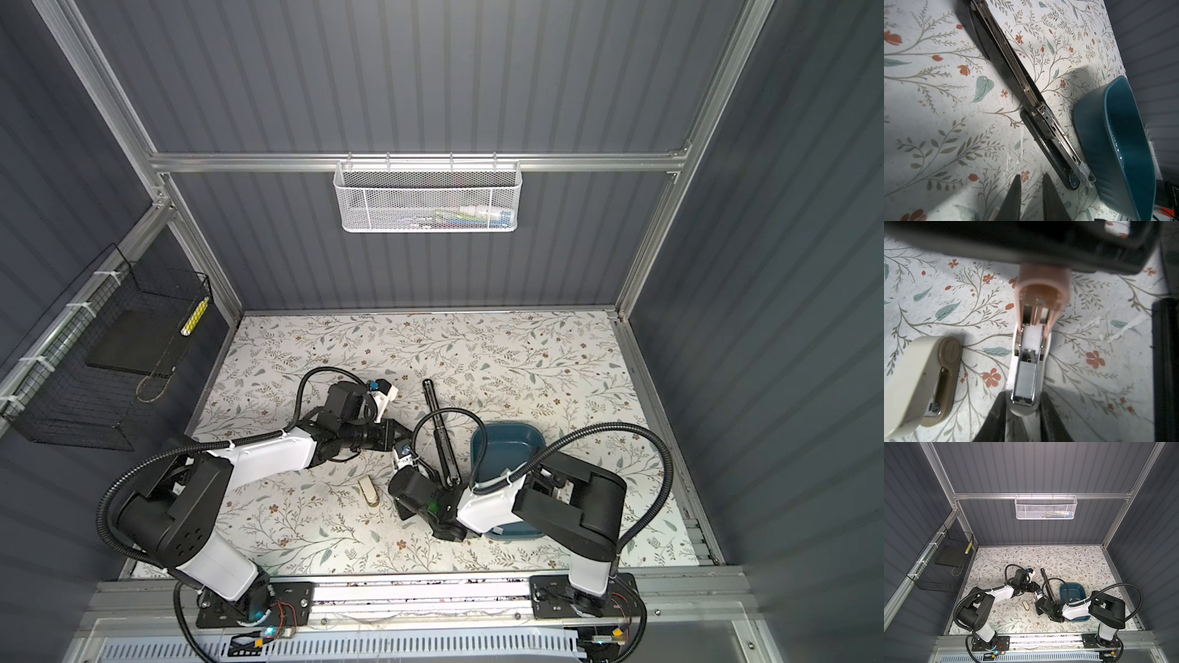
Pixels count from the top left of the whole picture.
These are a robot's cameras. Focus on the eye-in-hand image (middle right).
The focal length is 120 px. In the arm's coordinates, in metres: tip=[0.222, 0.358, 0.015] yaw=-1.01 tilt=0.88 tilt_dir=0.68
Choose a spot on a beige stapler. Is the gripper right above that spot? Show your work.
Beige stapler: at (910, 383)
Going straight down, the gripper lands at: (1023, 398)
Offset right in the image ≈ -0.068 m
Offset up in the image ≈ 0.011 m
Image right, in the arm's axes = (cos(yaw), sin(yaw)) = (cos(-1.01), sin(-1.01)) = (0.532, -0.847)
Image up, in the arm's axes = (-sin(yaw), cos(yaw)) = (0.847, 0.532)
Move = offset right × image right + offset up × image up = -0.068 × (0.532, -0.847) + 0.011 × (0.847, 0.532) = (-0.027, 0.063) m
New position = tip + move = (0.222, 0.358) + (-0.027, 0.063) = (0.195, 0.421) m
Length of the move = √((-0.027)² + 0.063²) = 0.069 m
Lined up (within 0.02 m)? 0.069 ≥ 0.02, so no
